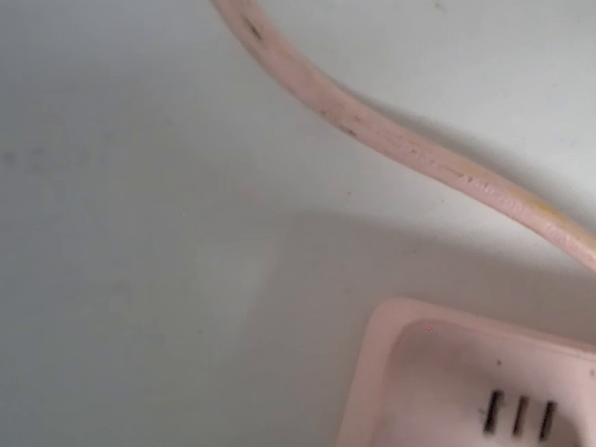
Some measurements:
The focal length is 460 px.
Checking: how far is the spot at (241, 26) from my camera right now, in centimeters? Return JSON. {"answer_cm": 10.6}
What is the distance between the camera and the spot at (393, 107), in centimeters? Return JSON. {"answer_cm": 10.7}
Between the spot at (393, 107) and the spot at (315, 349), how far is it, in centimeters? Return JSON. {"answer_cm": 5.6}
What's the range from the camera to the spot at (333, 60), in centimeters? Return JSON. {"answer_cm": 10.7}
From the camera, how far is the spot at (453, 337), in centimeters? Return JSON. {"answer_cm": 8.3}
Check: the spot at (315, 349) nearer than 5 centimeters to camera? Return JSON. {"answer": false}
